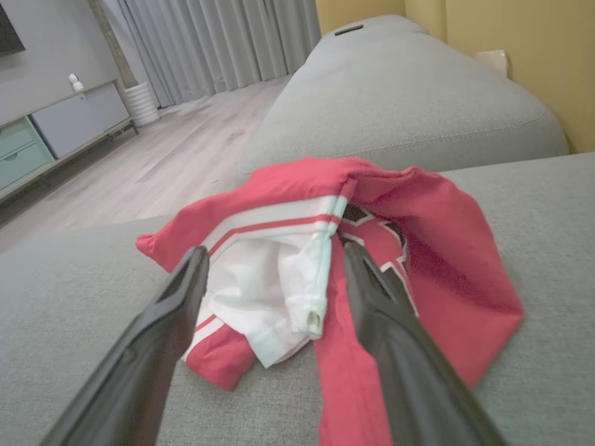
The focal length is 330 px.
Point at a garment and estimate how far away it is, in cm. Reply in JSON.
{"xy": [265, 226], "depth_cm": 19.3}
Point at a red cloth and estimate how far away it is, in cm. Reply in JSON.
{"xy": [461, 291], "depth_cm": 18.9}
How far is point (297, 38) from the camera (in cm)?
334.3
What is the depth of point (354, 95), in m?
0.70
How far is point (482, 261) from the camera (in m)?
0.18
